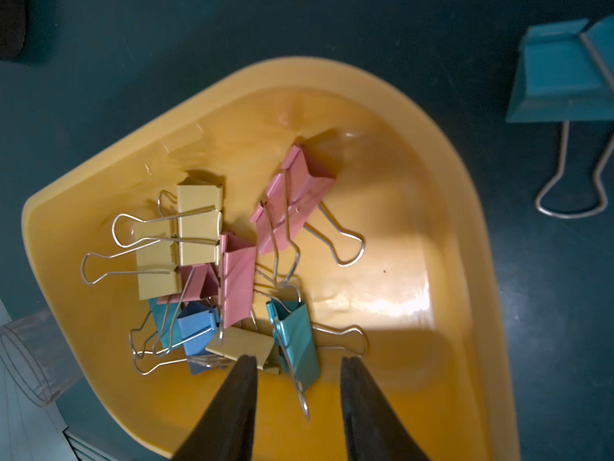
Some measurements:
camera to the teal clip at (295, 330) distance pls
Answer: 15.1 cm
What distance separates the surface at (111, 274) from the camera?
Answer: 18.3 cm
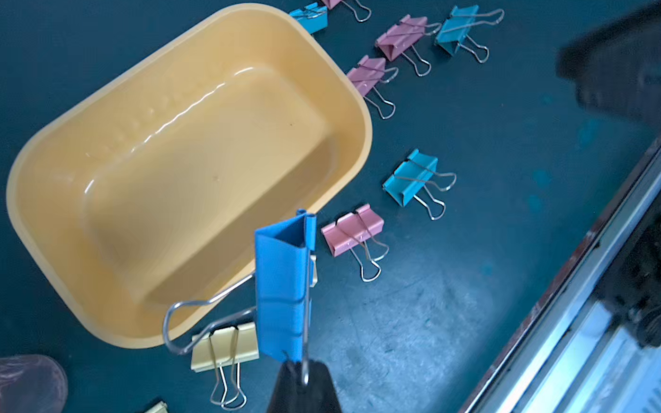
camera to the storage box at (52, 201) distance pls
Answer: 22.2 cm
What distance separates the mat at (422, 344) from the camera?
Answer: 29.7 cm
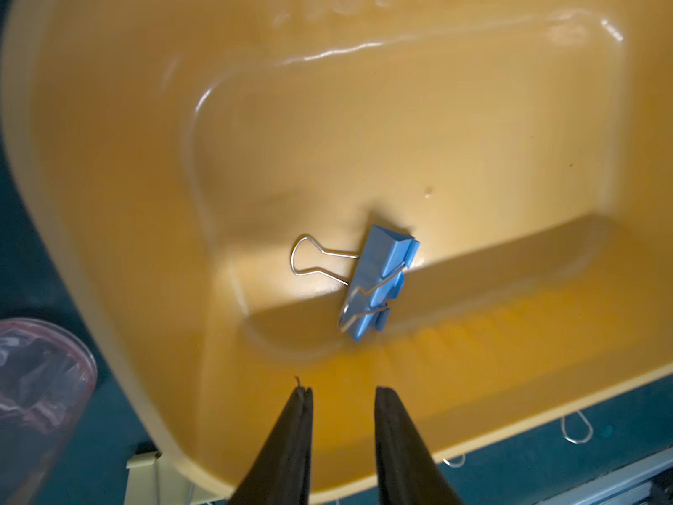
camera to the single blue clip at (382, 280) distance pls
Answer: 13.8 cm
What distance separates the surface at (515, 421) from the camera?
Answer: 10.9 cm
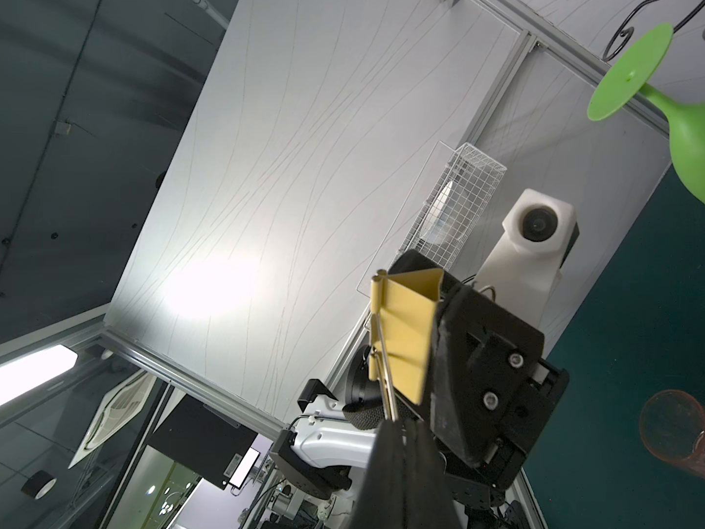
camera to the pink translucent cup at (695, 437) distance pls
Answer: 29.4 cm
What distance separates the surface at (490, 103) from the camera?
Answer: 62.2 cm
